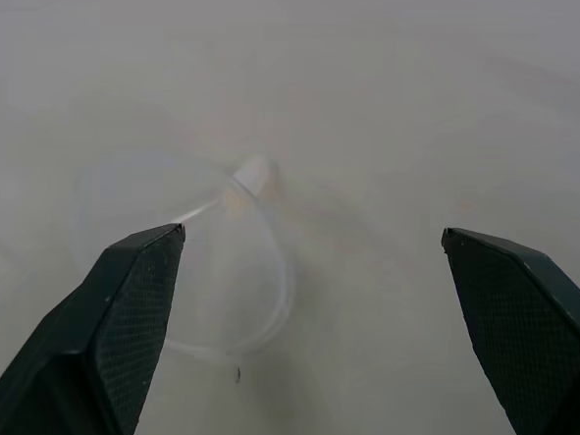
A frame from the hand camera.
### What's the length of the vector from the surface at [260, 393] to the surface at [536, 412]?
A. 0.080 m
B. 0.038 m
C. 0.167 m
A

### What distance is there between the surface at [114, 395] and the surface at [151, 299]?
0.020 m

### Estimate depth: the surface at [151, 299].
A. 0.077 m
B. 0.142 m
A

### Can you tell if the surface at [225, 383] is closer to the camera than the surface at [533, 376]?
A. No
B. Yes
A

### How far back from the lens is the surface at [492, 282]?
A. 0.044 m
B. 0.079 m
B

